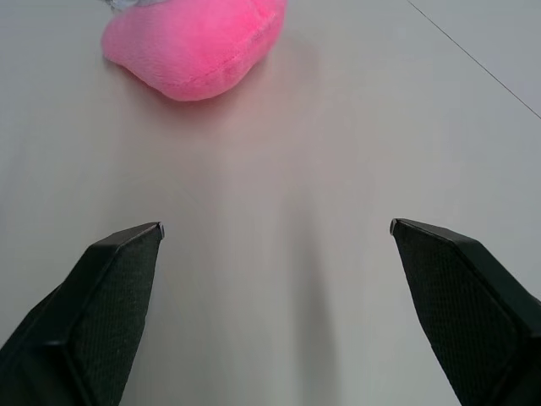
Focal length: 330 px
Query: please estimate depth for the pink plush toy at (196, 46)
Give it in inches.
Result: 6.4 in
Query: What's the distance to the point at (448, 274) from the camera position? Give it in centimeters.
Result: 7.3 cm
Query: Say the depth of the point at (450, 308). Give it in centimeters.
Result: 7.2 cm
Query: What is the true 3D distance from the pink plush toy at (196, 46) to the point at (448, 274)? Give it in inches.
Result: 5.8 in
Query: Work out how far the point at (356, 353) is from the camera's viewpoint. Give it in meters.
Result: 0.147 m
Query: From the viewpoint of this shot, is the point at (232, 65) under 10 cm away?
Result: Nope
